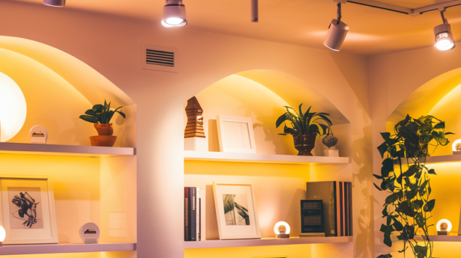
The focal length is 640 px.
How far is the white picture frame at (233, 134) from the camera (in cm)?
465.0
